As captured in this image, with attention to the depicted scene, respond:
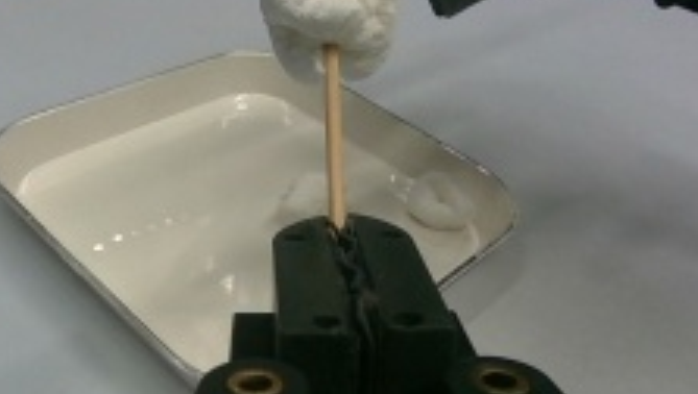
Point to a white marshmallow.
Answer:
[330, 7]

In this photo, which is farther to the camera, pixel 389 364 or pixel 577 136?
pixel 577 136

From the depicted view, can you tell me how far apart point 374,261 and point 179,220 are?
0.529 ft

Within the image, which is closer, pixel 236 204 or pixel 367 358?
pixel 367 358

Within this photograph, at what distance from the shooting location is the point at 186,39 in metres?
0.356

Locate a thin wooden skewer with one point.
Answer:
(330, 139)

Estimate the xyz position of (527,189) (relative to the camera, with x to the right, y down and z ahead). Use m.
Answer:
(0.075, -0.003, 0.303)

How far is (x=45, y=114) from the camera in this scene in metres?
0.248

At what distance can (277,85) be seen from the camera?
31.7 cm

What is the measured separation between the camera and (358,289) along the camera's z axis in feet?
0.292

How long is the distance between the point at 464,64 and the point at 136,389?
27.1 cm

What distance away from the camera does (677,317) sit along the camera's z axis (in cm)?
25.5

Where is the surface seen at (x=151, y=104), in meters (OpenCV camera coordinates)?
(-0.083, -0.039, 0.283)

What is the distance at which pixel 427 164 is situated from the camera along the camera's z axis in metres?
0.282

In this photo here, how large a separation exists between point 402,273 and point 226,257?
0.149 metres

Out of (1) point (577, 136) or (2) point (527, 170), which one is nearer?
(2) point (527, 170)

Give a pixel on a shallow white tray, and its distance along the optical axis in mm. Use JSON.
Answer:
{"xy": [79, 173], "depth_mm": 250}

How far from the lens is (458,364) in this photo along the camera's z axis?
76 millimetres

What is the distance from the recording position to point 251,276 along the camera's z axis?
8.90 inches

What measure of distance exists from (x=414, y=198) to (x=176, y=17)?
186 mm
